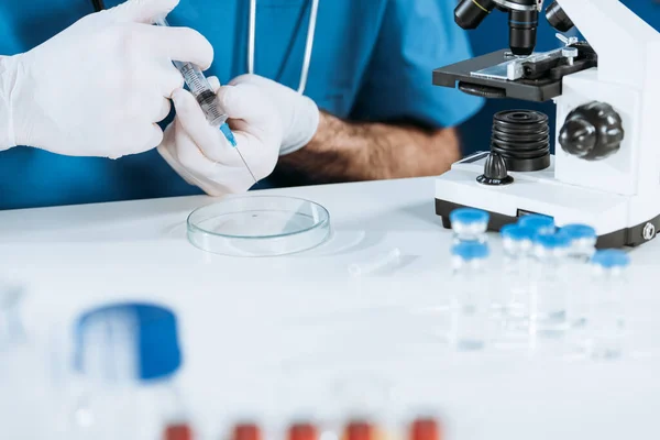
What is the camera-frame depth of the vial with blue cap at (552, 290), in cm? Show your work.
Edges: (551, 233), (550, 336)
Physical size across the view ≈ 6.0 cm
Apparent size = √((551 - 550)² + (336 - 233)²) = 103 px
Focal length ≈ 1740 px
Depth = focal length × physical size / apparent size = 1740 × 6.0 / 103 = 101.4 cm
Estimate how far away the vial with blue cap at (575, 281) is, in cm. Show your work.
Edges: (573, 223), (583, 326)
Physical size across the view ≈ 5.9 cm
Apparent size = √((583 - 573)² + (326 - 223)²) = 103 px
Depth = focal length × physical size / apparent size = 1740 × 5.9 / 103 = 99.7 cm
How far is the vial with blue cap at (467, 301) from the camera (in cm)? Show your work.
Edges: (470, 240), (469, 349)
Physical size across the view ≈ 6.2 cm
Apparent size = √((470 - 469)² + (349 - 240)²) = 109 px
Depth = focal length × physical size / apparent size = 1740 × 6.2 / 109 = 99.0 cm
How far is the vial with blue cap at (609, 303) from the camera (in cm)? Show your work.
Edges: (609, 248), (603, 357)
Physical size across the view ≈ 6.1 cm
Apparent size = √((609 - 603)² + (357 - 248)²) = 109 px
Depth = focal length × physical size / apparent size = 1740 × 6.1 / 109 = 97.4 cm
